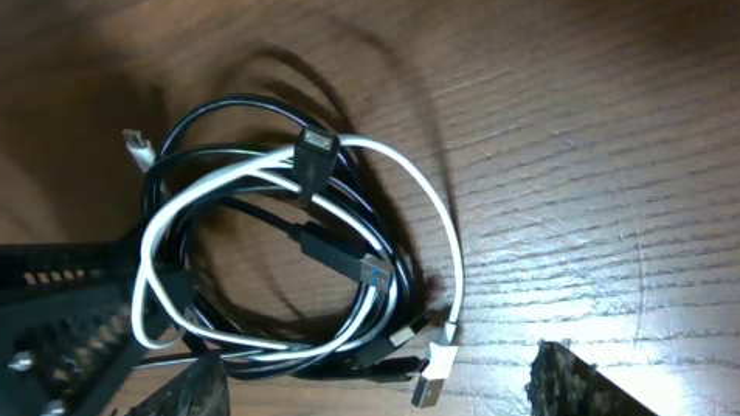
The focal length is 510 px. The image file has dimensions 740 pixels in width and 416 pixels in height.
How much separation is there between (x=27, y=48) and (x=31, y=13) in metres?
0.019

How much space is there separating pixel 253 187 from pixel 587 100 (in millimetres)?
122

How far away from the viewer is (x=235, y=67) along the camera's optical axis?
0.202m

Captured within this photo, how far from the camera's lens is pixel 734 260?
152mm

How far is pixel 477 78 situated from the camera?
0.167 metres

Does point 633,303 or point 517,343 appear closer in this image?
point 633,303

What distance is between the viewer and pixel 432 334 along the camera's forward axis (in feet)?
0.666

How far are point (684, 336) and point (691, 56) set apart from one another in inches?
3.49

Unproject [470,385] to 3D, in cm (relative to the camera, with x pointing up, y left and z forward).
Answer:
(-7.3, -4.1, 20.3)

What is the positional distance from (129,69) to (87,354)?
123 mm

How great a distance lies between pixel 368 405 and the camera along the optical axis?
229mm

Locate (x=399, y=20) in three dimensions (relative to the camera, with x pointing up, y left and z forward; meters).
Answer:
(0.063, -0.010, 0.171)

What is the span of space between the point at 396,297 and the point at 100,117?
167 mm

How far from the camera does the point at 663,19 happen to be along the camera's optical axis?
0.465 ft

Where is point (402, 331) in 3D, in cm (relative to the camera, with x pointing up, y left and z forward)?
(-4.8, -1.3, 19.7)

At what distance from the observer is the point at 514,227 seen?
17.7 cm

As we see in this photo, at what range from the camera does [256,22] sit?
192 mm

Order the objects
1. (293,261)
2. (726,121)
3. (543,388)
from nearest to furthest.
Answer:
(543,388) < (726,121) < (293,261)

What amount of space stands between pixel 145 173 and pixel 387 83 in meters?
0.119

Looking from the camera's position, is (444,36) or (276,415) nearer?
(444,36)

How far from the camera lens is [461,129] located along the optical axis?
0.173 m

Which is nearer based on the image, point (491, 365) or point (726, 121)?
point (726, 121)

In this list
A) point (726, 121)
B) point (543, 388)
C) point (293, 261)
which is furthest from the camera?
point (293, 261)
